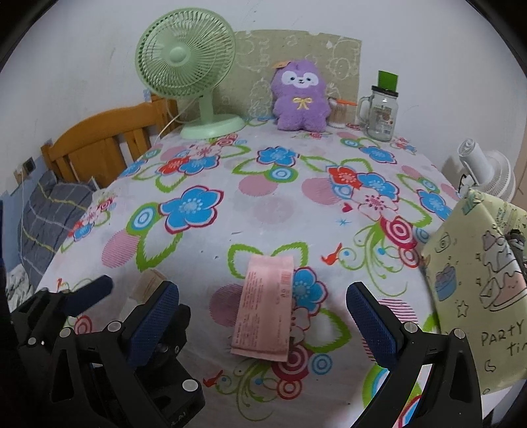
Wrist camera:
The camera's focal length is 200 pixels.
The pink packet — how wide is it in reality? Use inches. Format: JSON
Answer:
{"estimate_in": 1.6}
